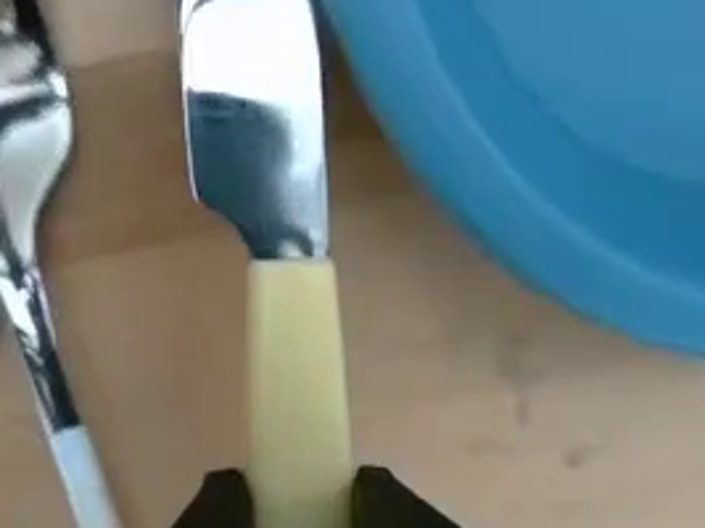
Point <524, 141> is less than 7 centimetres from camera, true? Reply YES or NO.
NO
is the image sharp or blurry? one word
Blurry
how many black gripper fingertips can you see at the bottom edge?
Two fingertips
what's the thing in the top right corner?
It's part of a round blue plate or shallow dish.
